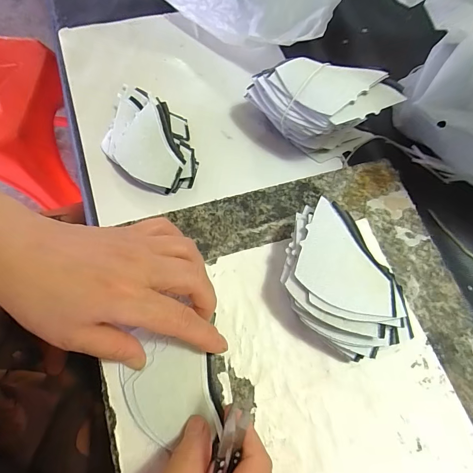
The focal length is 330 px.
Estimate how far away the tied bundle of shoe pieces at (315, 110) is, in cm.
32.8
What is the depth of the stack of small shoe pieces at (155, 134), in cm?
34.9
